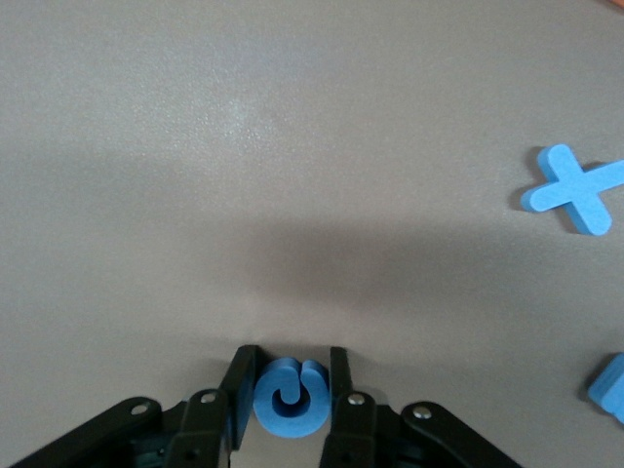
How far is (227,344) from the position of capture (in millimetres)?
157

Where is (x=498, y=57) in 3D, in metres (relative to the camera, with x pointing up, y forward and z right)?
(0.068, 0.141, 0.069)

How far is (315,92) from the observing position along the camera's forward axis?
143 millimetres

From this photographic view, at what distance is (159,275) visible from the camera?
15.4 centimetres

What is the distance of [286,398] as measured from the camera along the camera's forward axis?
0.152 m

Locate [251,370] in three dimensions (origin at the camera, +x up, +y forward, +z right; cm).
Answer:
(-5.3, 15.1, -2.6)

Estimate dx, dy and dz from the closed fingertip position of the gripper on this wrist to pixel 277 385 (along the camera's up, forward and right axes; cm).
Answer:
(0.3, -1.3, -0.5)

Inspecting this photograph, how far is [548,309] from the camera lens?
0.499 feet

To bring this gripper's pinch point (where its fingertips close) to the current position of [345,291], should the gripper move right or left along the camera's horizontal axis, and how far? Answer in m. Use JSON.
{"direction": "right", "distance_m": 0.023}

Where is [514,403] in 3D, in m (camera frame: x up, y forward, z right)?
(-0.069, 0.157, 0.084)

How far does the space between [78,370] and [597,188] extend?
0.719 feet

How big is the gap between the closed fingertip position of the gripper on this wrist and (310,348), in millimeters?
20

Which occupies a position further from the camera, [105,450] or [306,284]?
[306,284]

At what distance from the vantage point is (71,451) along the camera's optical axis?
3.59 inches

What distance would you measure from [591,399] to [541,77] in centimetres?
13.2

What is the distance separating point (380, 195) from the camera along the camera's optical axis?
5.82 inches

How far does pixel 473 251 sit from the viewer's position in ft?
0.491

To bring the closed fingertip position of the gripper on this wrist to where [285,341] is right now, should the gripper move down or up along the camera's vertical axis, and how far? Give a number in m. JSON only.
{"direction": "up", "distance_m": 0.019}

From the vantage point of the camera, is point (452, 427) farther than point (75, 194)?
No

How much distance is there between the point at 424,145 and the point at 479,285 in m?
0.060

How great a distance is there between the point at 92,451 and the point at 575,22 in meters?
0.206

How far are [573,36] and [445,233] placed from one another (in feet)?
0.283

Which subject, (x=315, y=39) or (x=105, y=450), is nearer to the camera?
(x=105, y=450)

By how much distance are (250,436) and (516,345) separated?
11.8cm

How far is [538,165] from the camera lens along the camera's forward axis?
0.145 meters
